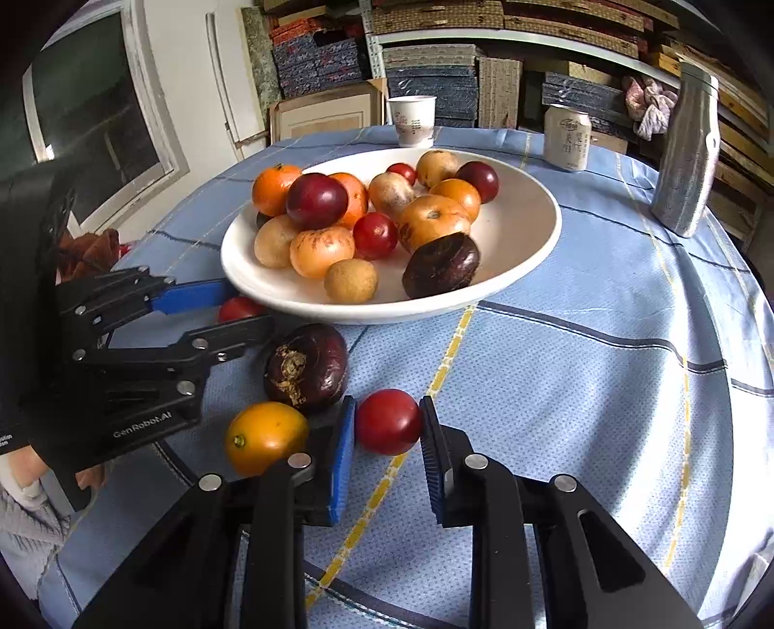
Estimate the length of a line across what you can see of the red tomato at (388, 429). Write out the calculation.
Actual size ≈ 2.6 cm
Edges: (388, 389), (388, 455)
Size in the image = 455 - 389 = 66 px
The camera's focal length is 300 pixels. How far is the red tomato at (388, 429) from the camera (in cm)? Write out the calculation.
Depth = focal length * actual size / size in the image = 300 * 2.6 / 66 = 11.8 cm
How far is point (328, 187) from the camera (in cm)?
16.4
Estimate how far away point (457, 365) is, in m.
0.147
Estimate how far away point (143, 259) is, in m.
0.297
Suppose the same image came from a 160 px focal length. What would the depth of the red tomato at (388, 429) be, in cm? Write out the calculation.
Depth = focal length * actual size / size in the image = 160 * 2.6 / 66 = 6.3 cm
